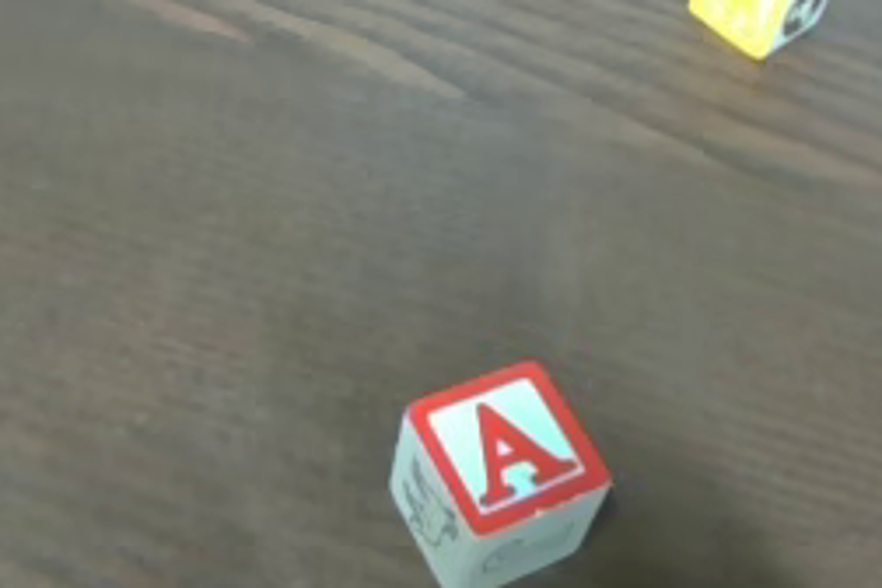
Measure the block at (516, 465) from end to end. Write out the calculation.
Physical size ≈ 3.9 cm
Opposite edges: (406, 523), (583, 430)
Size in the image = √((583 - 406)² + (523 - 430)²) = 200 px
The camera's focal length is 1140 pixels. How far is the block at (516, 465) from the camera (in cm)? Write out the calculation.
Depth = focal length × physical size / size in the image = 1140 × 3.9 / 200 = 22.2 cm
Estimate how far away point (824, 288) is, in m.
0.29
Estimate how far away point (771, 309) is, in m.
0.28
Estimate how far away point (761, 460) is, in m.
0.25
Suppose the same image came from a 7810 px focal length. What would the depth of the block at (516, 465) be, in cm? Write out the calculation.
Depth = focal length × physical size / size in the image = 7810 × 3.9 / 200 = 152.3 cm
